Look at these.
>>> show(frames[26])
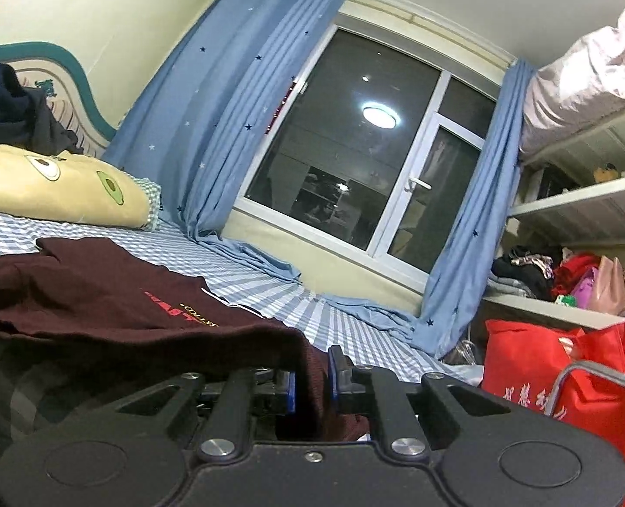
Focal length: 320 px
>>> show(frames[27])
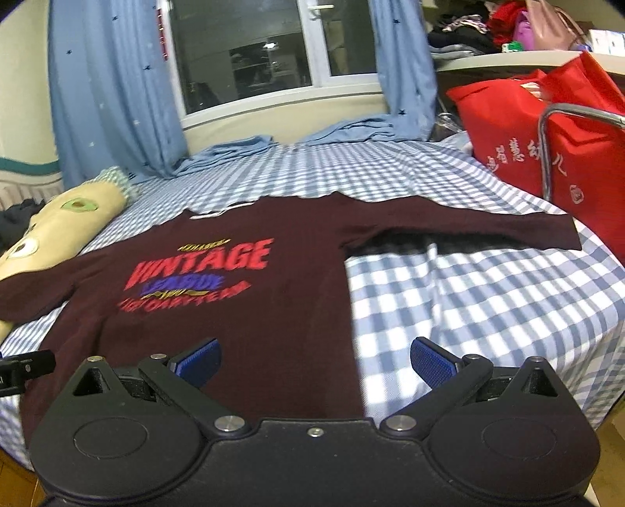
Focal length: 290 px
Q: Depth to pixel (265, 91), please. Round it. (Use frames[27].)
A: 142 cm
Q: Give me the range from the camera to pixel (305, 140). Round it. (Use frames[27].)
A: 137 cm
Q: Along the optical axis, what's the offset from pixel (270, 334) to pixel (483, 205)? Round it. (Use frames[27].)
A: 21 cm
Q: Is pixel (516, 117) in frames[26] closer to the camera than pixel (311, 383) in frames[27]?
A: No
